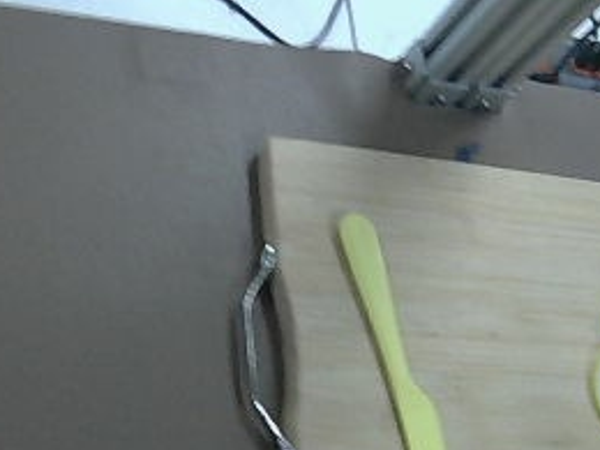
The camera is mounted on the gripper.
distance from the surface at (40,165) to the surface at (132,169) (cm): 4.8
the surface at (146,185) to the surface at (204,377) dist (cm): 10.6
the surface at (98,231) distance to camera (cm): 53.9
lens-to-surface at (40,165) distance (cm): 54.2
